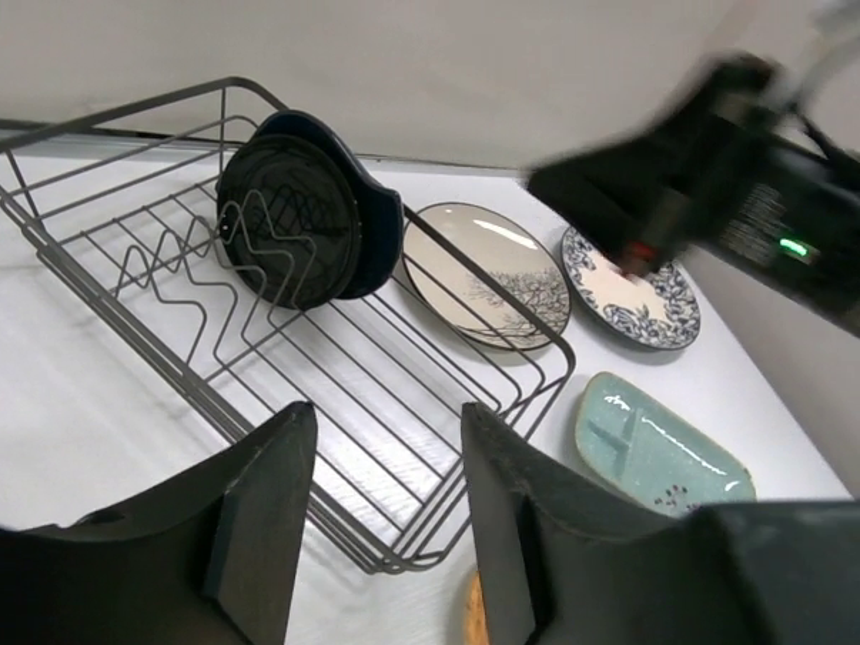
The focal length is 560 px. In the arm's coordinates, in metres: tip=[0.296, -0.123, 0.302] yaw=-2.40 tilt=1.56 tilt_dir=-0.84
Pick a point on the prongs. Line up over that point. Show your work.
Prongs: at (154, 271)
Where the gripper would land: (241, 633)
Error right in the image ~ -0.125 m
Error up in the image ~ 0.278 m
Image right, in the arm's axes = (cos(yaw), sin(yaw)) = (cos(-2.40), sin(-2.40)) = (-0.737, -0.675)
Image up, in the arm's axes = (-sin(yaw), cos(yaw)) = (0.675, -0.737)
Move = error right * image right + error up * image up = -0.125 * (-0.737, -0.675) + 0.278 * (0.675, -0.737) = (0.280, -0.121) m
New position = tip + move = (0.296, -0.123) + (0.280, -0.121) = (0.576, -0.244) m
Distance to move = sqrt(0.280**2 + (-0.121)**2) = 0.305 m
Lined up to begin with (within 0.02 m)? 0.305 >= 0.02, so no
